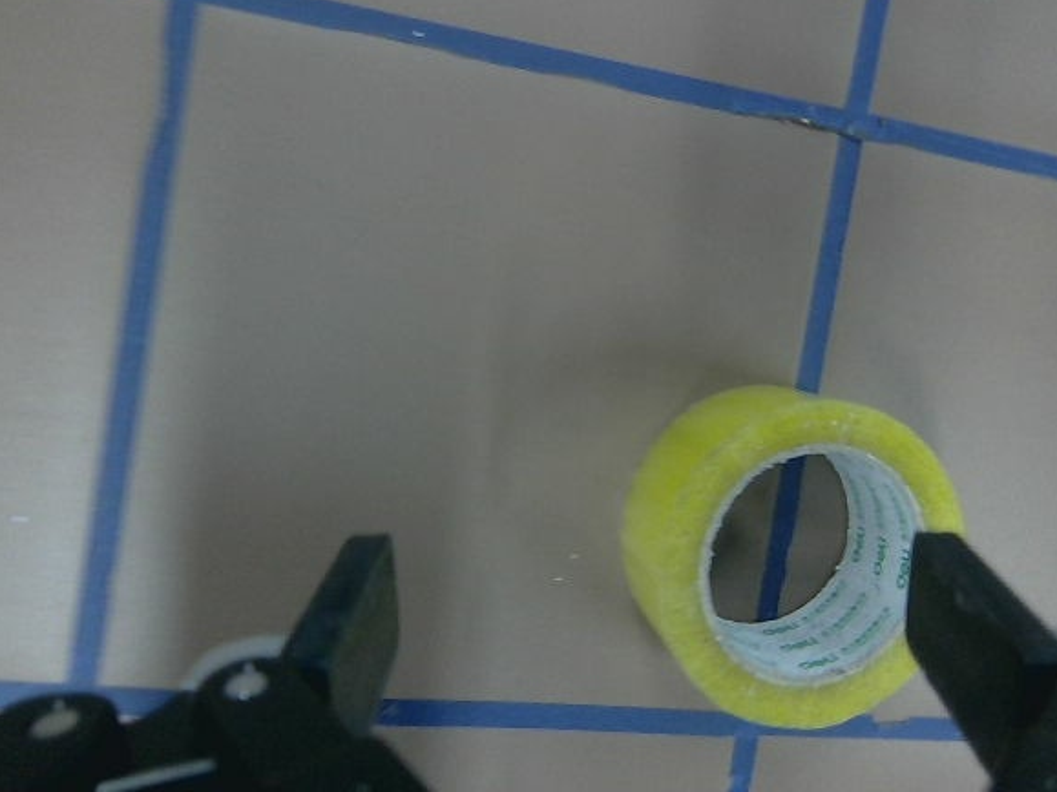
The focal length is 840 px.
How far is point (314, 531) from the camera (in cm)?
27.1
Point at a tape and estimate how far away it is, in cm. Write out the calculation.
Location: (818, 665)
Edge pixels: (730, 711), (833, 399)
Span in pixels = √((833 − 730)² + (711 − 399)²) = 329 px
Physical span ≈ 9.8 cm
Distance = focal length × physical span ÷ span in pixels = 840 × 9.8 ÷ 329 = 25.0 cm
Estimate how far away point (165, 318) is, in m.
0.261
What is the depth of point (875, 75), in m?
0.315
